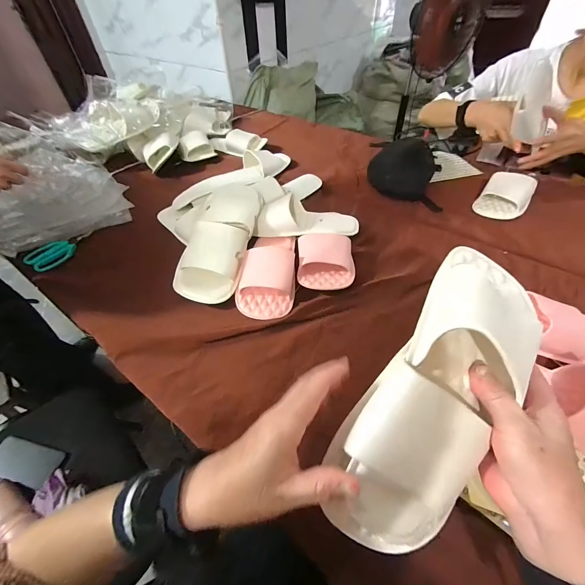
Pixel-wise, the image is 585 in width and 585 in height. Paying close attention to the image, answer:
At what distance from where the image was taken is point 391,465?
217mm

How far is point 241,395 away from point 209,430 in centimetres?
5.6

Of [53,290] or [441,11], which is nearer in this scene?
[53,290]

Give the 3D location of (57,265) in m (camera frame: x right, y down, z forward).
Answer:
(-0.479, -0.056, 0.588)

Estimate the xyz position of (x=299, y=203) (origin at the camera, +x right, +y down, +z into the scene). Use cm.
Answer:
(1.5, -19.5, 63.0)

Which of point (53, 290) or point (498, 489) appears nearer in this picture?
point (498, 489)

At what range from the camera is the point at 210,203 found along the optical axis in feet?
1.930

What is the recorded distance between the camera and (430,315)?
0.857 feet

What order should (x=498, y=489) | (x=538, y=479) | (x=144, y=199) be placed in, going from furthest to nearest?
(x=144, y=199)
(x=498, y=489)
(x=538, y=479)

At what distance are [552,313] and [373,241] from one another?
0.997ft

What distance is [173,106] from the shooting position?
896 millimetres

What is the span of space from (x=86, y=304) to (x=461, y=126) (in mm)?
1026

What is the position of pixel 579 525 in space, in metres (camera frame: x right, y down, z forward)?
(0.185, 0.150, 0.186)

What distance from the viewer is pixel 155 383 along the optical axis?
40.5 cm

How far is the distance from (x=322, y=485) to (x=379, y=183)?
68.6 centimetres

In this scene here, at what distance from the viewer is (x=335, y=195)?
70.7cm

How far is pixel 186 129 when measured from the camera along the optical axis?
3.167 ft

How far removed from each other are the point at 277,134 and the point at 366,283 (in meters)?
0.734

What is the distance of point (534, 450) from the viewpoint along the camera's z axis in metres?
0.204

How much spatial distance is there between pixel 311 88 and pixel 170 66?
2.622 ft

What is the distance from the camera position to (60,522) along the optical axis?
25.3 cm

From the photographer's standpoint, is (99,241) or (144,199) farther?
(144,199)

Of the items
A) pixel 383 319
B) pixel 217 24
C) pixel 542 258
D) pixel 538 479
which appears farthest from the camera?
pixel 217 24
